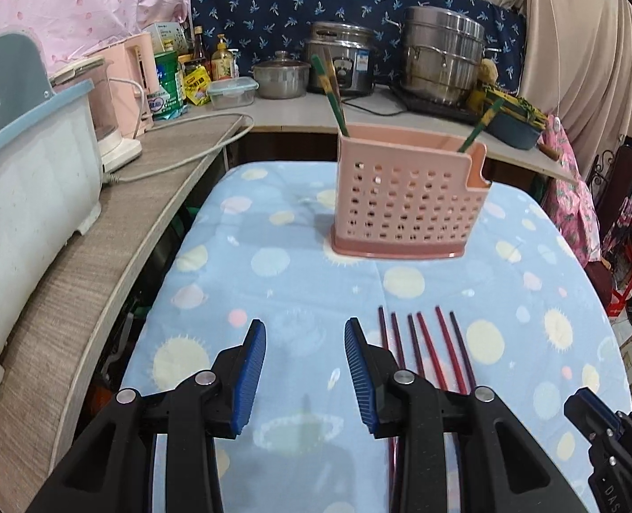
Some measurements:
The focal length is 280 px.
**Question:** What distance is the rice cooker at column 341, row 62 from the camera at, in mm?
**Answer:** Close to 695 mm.

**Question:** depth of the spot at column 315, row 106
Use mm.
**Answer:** Roughly 694 mm.

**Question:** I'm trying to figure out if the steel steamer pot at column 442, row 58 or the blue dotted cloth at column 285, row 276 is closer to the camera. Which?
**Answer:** The blue dotted cloth sits closer.

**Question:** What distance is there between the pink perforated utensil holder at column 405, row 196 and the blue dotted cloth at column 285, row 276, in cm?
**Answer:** Straight line: 16.0 cm.

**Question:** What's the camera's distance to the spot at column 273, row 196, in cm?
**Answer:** Roughly 42.2 cm from the viewpoint.

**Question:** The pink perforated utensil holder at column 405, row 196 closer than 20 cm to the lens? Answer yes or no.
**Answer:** No.

